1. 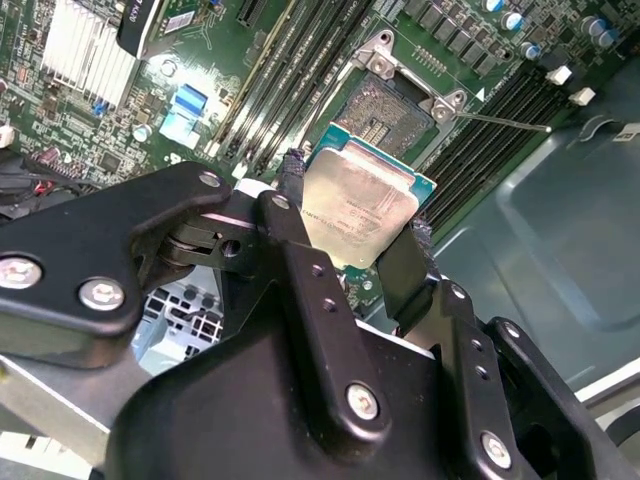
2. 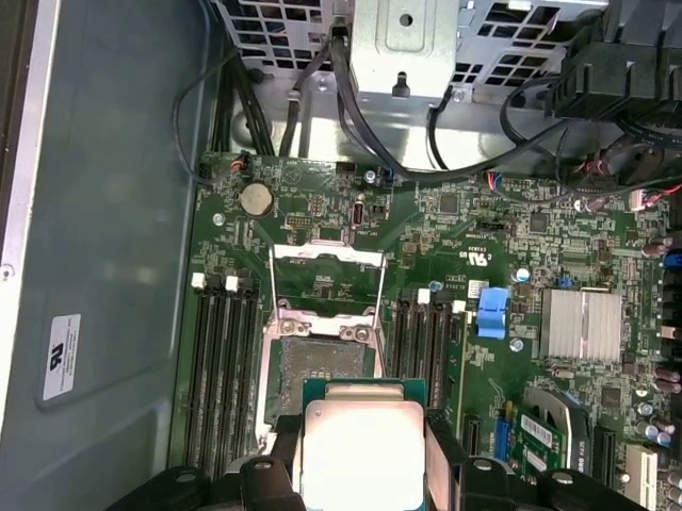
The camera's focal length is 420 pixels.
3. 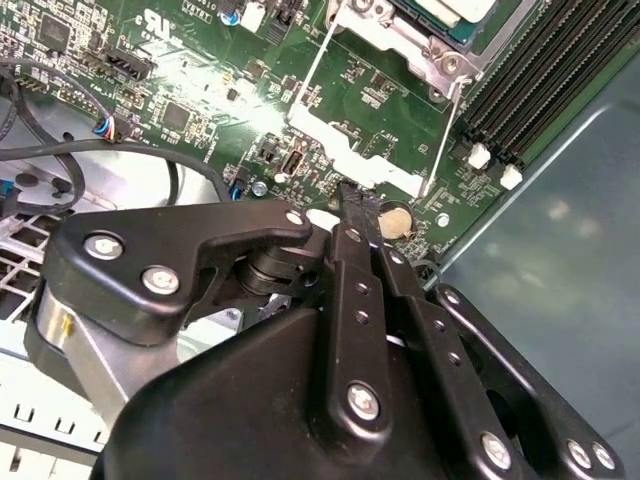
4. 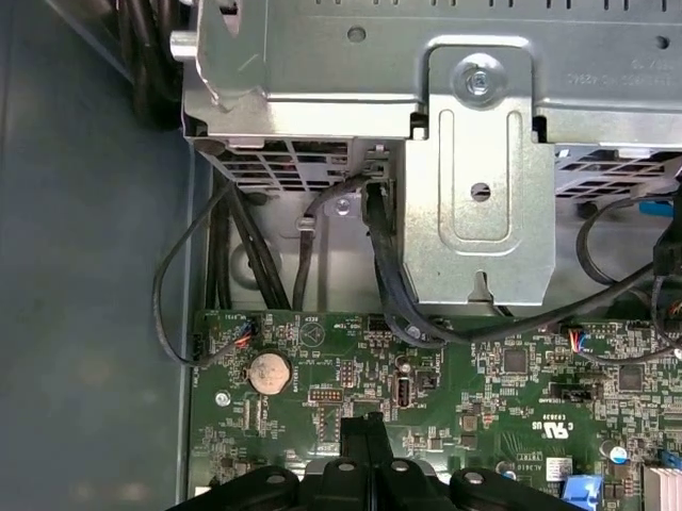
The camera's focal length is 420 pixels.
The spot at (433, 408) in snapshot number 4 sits 21.0 centimetres from the camera.
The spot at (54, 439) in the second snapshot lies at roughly 15.6 centimetres from the camera.
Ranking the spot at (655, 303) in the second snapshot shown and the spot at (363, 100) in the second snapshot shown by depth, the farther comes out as the spot at (655, 303) in the second snapshot shown.
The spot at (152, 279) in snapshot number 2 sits 22.6 centimetres from the camera.
